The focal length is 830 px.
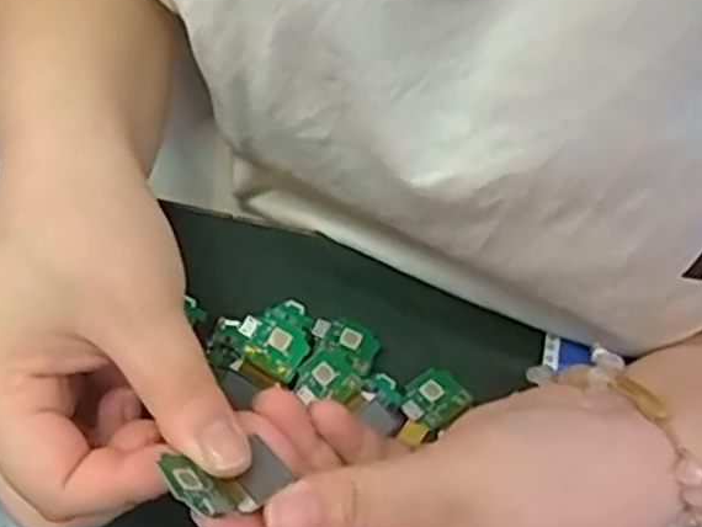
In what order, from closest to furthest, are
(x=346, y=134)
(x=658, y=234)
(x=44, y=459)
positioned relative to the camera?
(x=44, y=459), (x=658, y=234), (x=346, y=134)

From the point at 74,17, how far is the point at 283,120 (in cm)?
7.7

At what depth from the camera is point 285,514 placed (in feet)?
0.71

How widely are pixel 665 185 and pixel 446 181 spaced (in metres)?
0.06

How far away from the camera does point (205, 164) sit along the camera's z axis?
39.1 cm

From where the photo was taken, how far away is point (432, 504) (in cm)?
22.4

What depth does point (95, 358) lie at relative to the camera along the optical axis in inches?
9.04

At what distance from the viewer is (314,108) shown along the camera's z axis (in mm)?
267

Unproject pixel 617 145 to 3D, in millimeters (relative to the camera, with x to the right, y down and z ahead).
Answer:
(67, -30, 220)

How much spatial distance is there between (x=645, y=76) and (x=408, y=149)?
0.226ft

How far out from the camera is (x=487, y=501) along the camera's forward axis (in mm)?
224

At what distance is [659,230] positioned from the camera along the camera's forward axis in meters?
0.23

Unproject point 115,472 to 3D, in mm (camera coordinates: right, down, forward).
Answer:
(-64, 57, 217)

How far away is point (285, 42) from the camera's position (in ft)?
0.83

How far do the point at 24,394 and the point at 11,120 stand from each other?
3.82 inches

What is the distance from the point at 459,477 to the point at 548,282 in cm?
7.6

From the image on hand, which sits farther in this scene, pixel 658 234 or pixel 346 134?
pixel 346 134

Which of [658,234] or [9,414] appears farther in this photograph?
[658,234]

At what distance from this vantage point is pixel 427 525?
0.732ft

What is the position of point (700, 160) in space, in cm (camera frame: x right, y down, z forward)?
(8.5, -2.5, 21.4)

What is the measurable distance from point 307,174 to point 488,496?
0.447 ft

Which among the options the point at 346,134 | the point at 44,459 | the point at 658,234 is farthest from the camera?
the point at 346,134
